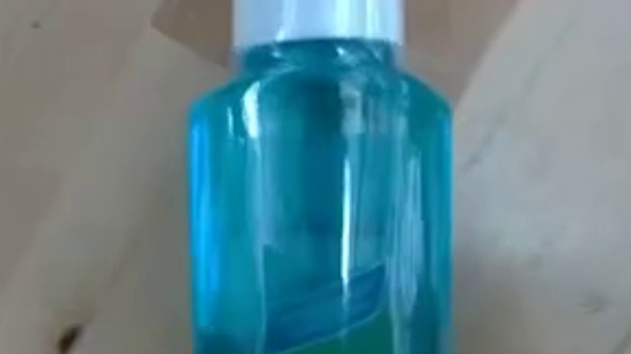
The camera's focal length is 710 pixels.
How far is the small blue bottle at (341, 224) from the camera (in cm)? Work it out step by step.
Physical span ≈ 3.3 cm
Opposite edges: (191, 227), (449, 223)
Apparent span = √((449 - 191)² + (227 - 223)²) = 258 px
Depth = focal length × physical span / apparent span = 710 × 3.3 / 258 = 9.1 cm
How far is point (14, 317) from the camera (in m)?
0.112
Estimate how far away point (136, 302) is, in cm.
11.2
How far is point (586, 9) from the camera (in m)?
0.104
